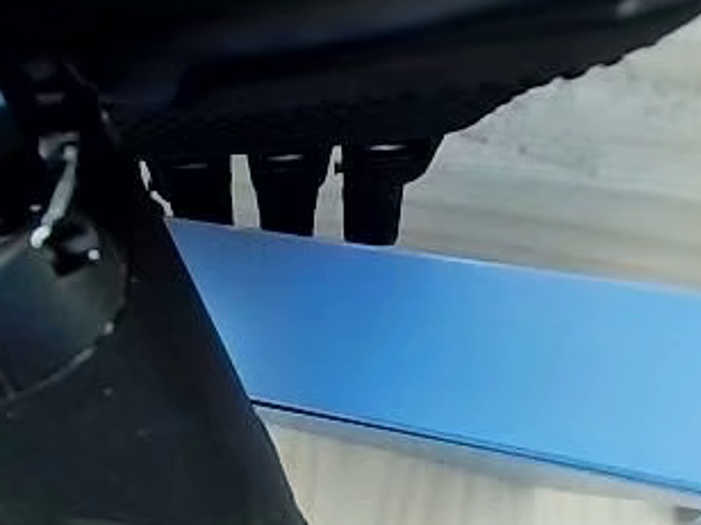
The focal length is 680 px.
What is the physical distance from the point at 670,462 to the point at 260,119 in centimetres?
7.6

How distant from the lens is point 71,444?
0.192 ft

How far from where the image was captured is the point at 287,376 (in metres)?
0.111

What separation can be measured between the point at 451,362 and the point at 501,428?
0.012 m

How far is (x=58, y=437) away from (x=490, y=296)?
0.075 metres

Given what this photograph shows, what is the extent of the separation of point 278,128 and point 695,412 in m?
0.073

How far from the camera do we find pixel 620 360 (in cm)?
11.0

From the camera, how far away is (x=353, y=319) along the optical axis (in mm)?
114

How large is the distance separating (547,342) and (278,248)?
0.146 ft

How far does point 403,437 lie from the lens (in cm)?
11.2

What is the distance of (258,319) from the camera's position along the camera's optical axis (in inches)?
4.45

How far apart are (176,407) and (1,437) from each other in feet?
0.056

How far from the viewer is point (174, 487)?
0.218 ft

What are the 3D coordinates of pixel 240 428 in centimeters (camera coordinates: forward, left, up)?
(7.5, 1.2, -1.9)

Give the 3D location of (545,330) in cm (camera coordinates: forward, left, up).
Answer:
(11.3, -2.9, -1.1)

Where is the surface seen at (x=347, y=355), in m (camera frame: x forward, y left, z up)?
(0.112, 0.001, -0.015)

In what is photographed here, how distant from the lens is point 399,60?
0.059 metres

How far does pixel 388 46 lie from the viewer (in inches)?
2.23
